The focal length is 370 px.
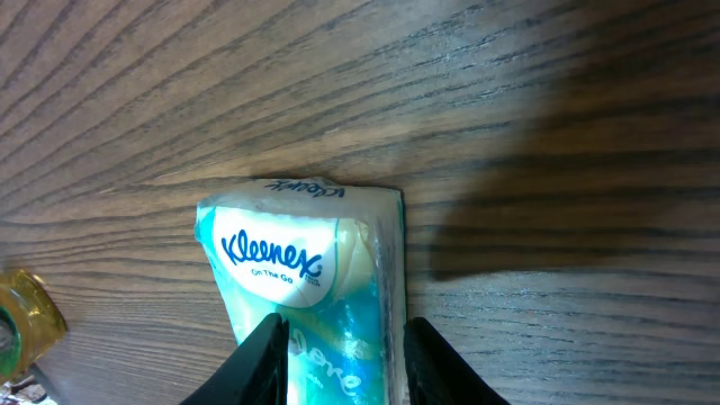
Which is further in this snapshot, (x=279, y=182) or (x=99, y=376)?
(x=99, y=376)

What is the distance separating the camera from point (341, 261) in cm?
8.3

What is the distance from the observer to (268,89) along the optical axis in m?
0.101

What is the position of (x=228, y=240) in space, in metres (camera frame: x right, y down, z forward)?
(-0.035, 0.011, 0.098)

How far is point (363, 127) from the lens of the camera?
3.72 inches

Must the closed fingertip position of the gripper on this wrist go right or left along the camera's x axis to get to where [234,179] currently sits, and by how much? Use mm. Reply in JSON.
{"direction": "left", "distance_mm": 40}

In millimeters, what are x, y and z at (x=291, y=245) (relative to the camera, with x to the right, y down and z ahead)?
(-16, 11, 87)

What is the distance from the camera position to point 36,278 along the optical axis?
0.223 m

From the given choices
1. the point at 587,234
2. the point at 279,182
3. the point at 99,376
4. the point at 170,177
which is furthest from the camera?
the point at 99,376

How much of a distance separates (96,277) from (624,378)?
22.9 centimetres

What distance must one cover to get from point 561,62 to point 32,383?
0.430 m

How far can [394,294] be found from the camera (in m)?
0.096

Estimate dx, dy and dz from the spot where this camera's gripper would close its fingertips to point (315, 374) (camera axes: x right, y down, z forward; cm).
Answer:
(-1.1, 1.2, 0.4)

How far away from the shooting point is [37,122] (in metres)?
0.151

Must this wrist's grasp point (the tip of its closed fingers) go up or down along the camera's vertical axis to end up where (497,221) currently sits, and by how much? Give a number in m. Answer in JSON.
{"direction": "up", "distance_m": 0.030}

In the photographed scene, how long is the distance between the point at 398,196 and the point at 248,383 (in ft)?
0.184

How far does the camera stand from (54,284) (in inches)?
8.51

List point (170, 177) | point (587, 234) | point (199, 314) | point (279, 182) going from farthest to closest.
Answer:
point (199, 314) > point (170, 177) > point (279, 182) > point (587, 234)

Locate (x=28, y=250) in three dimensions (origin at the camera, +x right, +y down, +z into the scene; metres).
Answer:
(-0.191, 0.029, 0.210)

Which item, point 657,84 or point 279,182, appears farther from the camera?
point 279,182

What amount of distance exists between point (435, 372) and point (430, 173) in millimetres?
47

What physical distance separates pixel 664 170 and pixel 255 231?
9.1 centimetres

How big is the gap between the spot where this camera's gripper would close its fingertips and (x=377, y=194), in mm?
37

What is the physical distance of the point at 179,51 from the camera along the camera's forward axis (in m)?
0.107

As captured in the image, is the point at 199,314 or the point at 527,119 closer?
the point at 527,119

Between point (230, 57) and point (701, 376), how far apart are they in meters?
0.145

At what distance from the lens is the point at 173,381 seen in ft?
0.686
